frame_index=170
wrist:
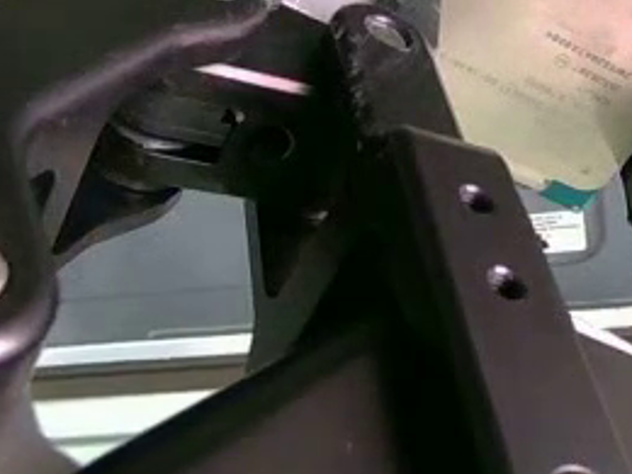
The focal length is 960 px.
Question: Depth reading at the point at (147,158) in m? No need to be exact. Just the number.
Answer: 0.11

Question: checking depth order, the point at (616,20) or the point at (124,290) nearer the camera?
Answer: point at (616,20)

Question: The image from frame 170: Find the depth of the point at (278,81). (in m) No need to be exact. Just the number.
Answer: 0.11

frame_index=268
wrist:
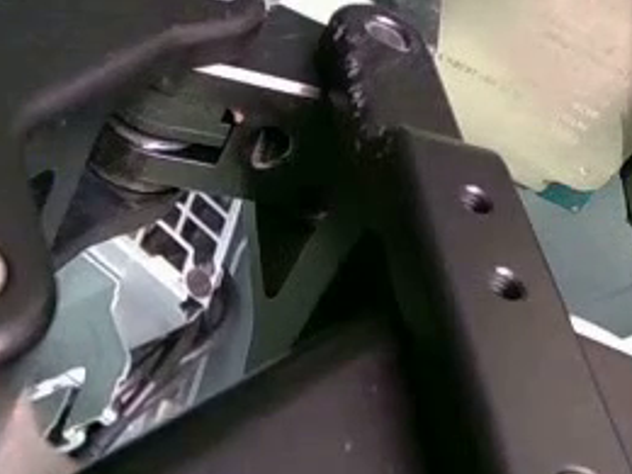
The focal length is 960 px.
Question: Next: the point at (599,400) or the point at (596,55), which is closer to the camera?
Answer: point at (599,400)

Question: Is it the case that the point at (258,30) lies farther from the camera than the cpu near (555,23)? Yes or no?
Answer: No.

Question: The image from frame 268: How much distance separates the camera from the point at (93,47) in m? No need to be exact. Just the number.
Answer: 0.09

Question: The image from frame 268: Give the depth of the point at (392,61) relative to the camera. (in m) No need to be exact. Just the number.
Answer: 0.10

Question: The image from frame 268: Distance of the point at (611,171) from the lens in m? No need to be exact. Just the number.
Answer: 0.15

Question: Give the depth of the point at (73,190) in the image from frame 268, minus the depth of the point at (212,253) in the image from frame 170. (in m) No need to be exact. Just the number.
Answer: -0.19

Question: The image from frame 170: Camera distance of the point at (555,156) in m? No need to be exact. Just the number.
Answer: 0.15

